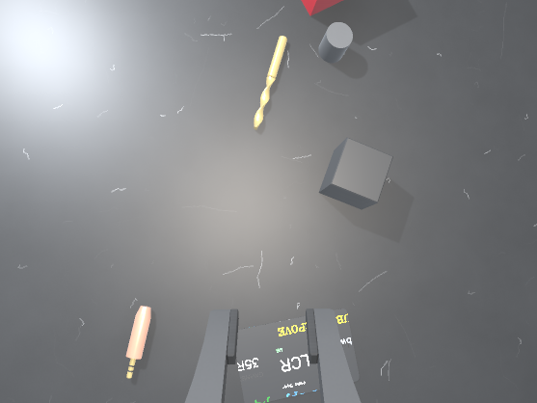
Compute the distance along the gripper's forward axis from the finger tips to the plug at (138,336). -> Roughly 11.1 cm
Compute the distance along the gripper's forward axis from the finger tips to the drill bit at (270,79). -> Roughly 24.6 cm
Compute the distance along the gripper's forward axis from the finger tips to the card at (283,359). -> Roughly 11.5 cm
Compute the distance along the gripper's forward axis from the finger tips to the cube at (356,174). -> Roughly 17.8 cm
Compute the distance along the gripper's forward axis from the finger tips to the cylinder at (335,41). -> Roughly 25.1 cm
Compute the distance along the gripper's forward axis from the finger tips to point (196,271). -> Roughly 15.1 cm
